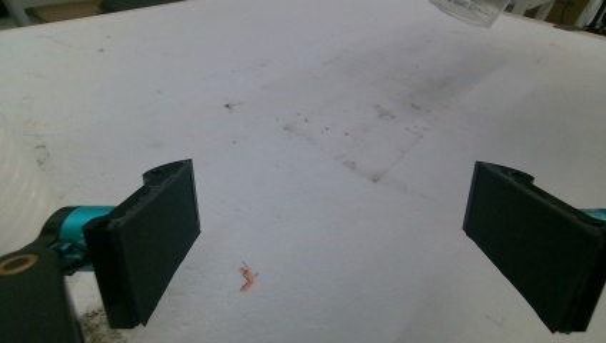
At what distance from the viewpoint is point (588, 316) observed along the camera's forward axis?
63 millimetres

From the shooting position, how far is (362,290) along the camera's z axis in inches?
5.08

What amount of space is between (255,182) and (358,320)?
8.7 centimetres

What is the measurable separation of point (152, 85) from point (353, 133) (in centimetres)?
16.0

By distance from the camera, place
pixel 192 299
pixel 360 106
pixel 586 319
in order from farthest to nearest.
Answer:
pixel 360 106 > pixel 192 299 > pixel 586 319

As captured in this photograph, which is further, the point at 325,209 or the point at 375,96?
the point at 375,96

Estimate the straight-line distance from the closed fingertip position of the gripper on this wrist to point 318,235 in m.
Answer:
0.041

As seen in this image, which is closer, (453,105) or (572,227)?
(572,227)

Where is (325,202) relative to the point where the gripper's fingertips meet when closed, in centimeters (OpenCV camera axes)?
(0.2, 0.9, 5.0)

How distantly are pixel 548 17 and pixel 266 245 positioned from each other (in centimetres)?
356.1

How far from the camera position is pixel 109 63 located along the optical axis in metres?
0.261

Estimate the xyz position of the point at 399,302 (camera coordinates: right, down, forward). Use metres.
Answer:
(0.039, 0.053, 0.126)

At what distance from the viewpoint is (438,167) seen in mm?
193

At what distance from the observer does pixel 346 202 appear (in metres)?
0.165

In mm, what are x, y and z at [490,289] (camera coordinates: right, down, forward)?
(82, 51, 134)

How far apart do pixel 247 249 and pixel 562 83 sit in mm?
355

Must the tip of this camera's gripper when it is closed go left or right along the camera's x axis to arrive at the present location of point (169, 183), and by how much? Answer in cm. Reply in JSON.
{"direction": "left", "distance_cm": 4.3}

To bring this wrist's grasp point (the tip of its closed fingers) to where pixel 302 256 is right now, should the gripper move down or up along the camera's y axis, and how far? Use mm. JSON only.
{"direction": "down", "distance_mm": 30}

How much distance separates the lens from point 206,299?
0.121m

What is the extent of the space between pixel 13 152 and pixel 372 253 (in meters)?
0.140

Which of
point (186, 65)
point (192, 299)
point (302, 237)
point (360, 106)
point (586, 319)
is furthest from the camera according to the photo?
point (186, 65)

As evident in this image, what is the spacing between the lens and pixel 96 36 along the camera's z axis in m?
0.301

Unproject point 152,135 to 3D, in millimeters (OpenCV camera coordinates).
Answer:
(-94, -23, 193)

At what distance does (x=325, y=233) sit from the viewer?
14.9 centimetres

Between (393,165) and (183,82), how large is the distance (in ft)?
0.572

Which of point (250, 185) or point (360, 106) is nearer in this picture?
point (250, 185)

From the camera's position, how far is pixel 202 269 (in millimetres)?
130
